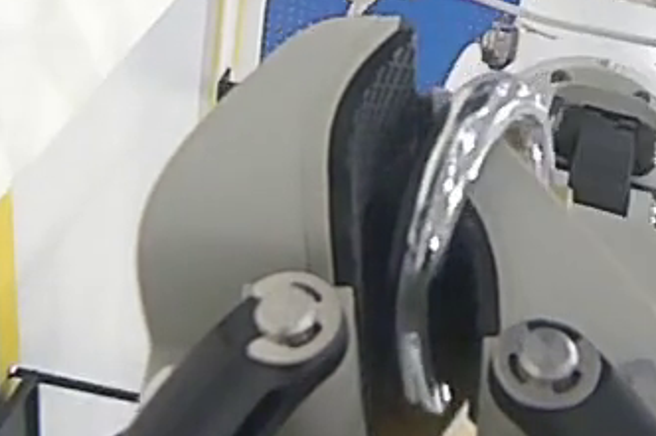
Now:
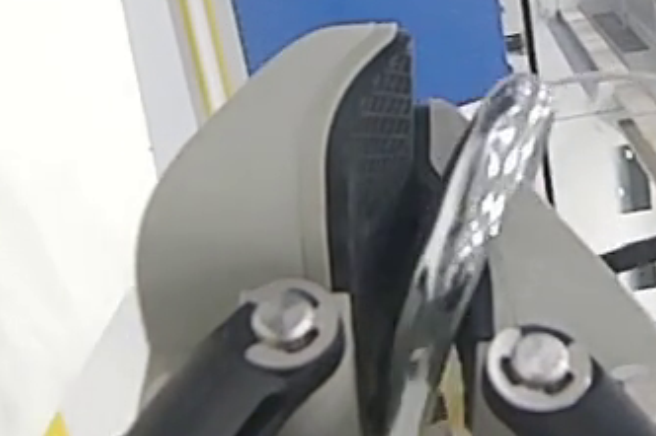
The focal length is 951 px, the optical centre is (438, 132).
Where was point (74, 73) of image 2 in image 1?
out of view
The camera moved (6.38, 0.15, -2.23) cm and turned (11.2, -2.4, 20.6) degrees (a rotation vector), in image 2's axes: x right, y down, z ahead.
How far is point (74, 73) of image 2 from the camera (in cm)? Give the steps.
Match in image 1: out of view, so can't triangulate
Depth ≈ 61.2 cm
